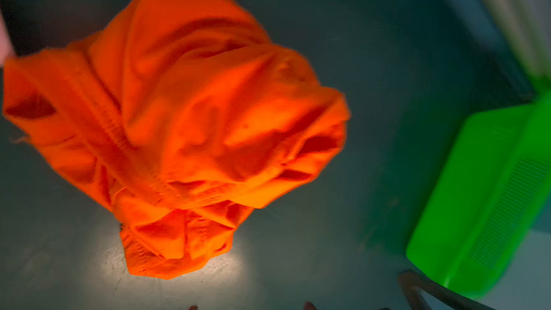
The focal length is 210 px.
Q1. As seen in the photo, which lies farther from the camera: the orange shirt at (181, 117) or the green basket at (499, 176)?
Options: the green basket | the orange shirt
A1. the green basket

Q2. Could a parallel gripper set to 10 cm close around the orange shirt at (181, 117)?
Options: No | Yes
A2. No

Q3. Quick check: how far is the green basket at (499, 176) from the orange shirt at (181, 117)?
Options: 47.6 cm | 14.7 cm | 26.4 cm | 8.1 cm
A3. 47.6 cm

